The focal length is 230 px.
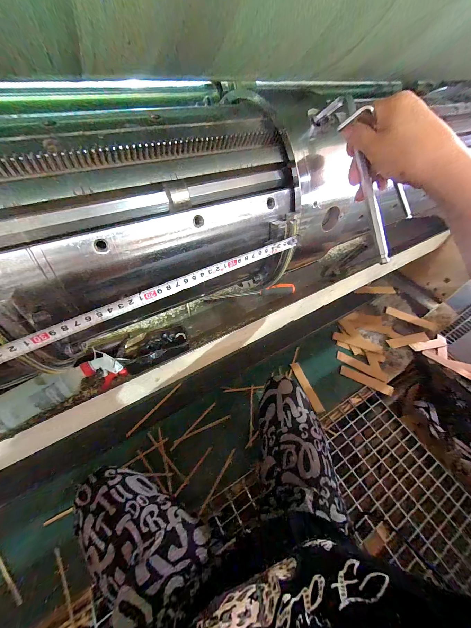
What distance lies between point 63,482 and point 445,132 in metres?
1.135

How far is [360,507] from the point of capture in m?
0.715

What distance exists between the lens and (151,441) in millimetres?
802

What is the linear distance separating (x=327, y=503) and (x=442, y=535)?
0.537 m

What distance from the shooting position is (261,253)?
0.291 m

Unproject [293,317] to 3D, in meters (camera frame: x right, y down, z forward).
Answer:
(0.181, 0.012, 0.718)

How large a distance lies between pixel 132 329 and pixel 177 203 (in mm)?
442

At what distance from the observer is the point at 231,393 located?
2.984 feet

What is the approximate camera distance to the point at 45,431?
483 mm

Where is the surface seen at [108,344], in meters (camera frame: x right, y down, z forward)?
(-0.293, 0.070, 0.535)

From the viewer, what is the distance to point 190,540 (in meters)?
0.461

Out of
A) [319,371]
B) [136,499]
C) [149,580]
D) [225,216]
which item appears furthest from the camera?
[319,371]

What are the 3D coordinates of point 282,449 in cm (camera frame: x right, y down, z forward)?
(11.4, 33.1, 56.5)

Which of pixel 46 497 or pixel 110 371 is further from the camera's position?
pixel 46 497

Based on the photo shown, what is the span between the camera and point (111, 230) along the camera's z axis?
0.719ft

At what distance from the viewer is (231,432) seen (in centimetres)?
85.7

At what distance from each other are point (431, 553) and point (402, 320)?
2.715ft

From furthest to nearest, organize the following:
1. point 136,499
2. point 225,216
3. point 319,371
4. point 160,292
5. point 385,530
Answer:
point 319,371 → point 385,530 → point 136,499 → point 225,216 → point 160,292

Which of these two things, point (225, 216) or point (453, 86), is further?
point (453, 86)

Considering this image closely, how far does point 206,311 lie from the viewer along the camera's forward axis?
2.138ft

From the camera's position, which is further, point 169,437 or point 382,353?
point 382,353

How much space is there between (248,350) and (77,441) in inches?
25.76

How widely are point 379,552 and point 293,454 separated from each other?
43.9cm
